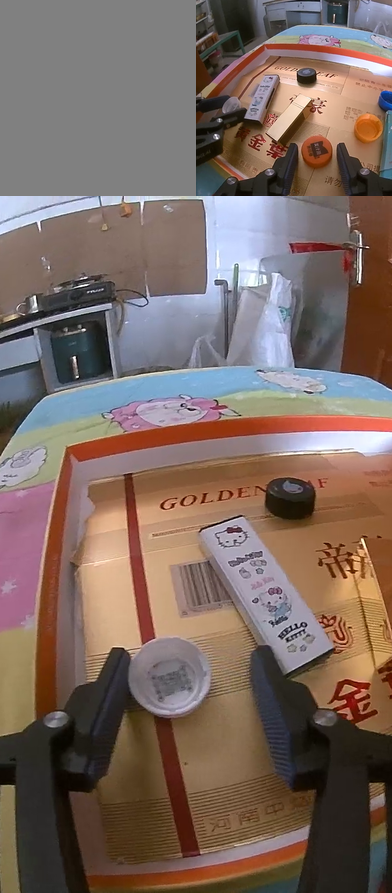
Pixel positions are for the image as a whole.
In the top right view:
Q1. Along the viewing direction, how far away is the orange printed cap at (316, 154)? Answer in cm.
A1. 10.8 centimeters

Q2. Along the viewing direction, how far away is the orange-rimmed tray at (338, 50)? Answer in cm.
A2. 20.6 centimeters

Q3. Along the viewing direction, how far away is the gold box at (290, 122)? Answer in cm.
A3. 13.0 centimeters

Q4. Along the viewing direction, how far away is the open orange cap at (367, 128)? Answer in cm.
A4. 11.8 centimeters

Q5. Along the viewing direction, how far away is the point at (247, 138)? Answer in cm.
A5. 14.9 centimeters

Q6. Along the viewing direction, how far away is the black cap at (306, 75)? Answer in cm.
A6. 18.4 centimeters

